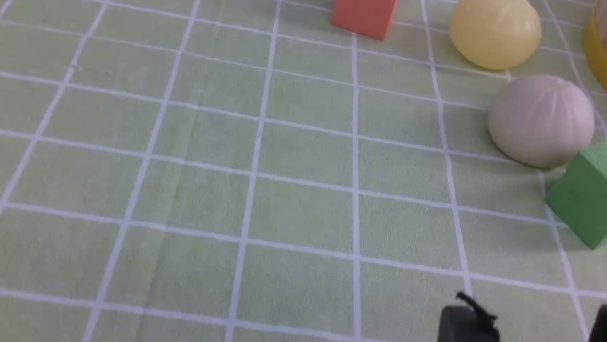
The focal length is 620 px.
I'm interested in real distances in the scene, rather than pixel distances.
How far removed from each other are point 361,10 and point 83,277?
23.1 cm

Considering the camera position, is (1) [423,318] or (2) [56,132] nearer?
(1) [423,318]

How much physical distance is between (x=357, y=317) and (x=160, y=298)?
74 millimetres

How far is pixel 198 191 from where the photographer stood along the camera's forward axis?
268 millimetres

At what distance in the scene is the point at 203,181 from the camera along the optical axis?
273mm

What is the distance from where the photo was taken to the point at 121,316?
0.218 meters

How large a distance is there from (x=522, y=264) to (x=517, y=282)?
1.1cm

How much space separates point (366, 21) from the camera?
0.380 metres

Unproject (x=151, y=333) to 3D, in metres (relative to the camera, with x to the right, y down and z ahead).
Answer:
(-0.053, 0.057, 0.216)

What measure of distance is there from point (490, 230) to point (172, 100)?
0.538 ft

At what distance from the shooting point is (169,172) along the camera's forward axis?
10.74 inches

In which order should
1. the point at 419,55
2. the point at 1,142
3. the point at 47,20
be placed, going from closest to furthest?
the point at 1,142 → the point at 47,20 → the point at 419,55

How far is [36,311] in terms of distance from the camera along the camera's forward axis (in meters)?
0.213

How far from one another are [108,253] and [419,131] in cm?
17.2

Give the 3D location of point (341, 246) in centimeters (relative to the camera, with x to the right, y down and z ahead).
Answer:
(1.6, 3.2, 26.1)

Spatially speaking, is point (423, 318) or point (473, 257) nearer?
point (423, 318)

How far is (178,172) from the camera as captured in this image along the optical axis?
27.4 centimetres

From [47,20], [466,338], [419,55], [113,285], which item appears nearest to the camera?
[466,338]

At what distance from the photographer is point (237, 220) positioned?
261 mm

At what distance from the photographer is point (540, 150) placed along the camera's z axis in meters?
0.312

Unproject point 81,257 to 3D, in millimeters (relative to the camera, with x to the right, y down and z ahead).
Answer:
(-83, 32, 233)

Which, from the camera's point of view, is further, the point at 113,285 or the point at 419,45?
the point at 419,45

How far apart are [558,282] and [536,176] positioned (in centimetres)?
6.7
